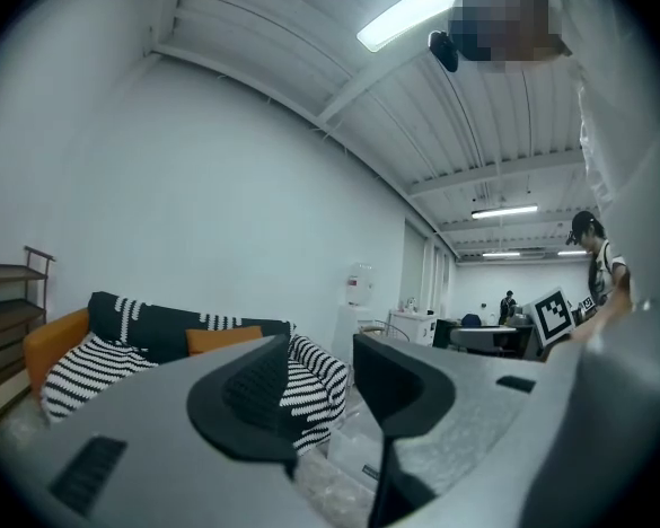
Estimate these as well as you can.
Can you tell how much farther the camera is from the point at 467,205 than from the pillow at 222,336? A rough figure will do.

around 185 cm

am i right that the point at 433,146 is further from camera than the point at 230,289
(yes/no)

yes

The point at 330,164 is how far from the camera? A rough figure will do.

around 184 cm

Taking the point at 272,255 as the closer one, how much farther is the point at 332,192? A rough figure will do.

around 44 cm

